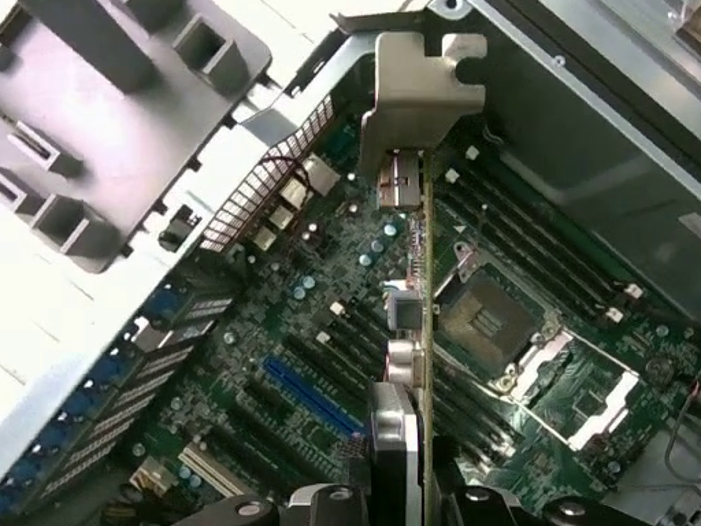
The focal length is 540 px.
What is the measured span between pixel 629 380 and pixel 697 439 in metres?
0.115

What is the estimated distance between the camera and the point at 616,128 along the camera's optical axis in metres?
0.226

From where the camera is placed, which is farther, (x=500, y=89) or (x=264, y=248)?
(x=264, y=248)

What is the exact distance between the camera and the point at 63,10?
0.944ft

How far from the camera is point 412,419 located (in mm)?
137

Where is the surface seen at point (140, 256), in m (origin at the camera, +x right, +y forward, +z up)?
(-0.086, 0.224, 0.002)

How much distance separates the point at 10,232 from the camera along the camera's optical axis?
1.304 ft

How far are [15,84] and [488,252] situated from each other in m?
0.355

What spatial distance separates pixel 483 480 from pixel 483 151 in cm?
22.5

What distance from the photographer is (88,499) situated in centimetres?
31.8

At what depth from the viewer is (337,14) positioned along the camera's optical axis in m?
0.233

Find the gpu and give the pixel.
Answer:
[412, 300]

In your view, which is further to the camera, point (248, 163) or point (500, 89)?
point (500, 89)

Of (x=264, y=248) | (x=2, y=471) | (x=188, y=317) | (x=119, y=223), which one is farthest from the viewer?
(x=119, y=223)

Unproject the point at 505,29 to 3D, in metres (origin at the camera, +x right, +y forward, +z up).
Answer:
(0.065, 0.226, 0.097)

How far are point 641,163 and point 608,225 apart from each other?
0.353 ft

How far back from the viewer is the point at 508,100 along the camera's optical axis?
29.5cm

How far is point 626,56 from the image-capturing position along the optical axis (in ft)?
1.294
